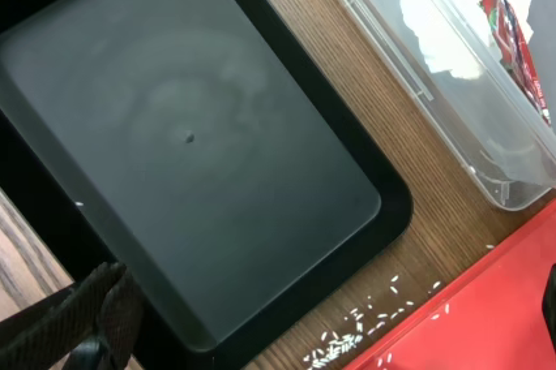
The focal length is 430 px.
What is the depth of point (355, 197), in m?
0.306
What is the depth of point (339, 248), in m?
0.302
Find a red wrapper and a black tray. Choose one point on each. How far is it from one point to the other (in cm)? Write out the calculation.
Red wrapper: pixel (517, 59), depth ≈ 28.1 cm
Black tray: pixel (71, 95), depth ≈ 27.8 cm
Difference in the image plane ≈ 29.7 cm
Depth difference = 28.1 - 27.8 = 0.3 cm
Straight-line distance = sqrt(difference in the image plane^2 + depth difference^2) = sqrt(29.7^2 + 0.3^2) = 29.7 cm
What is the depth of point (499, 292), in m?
0.319
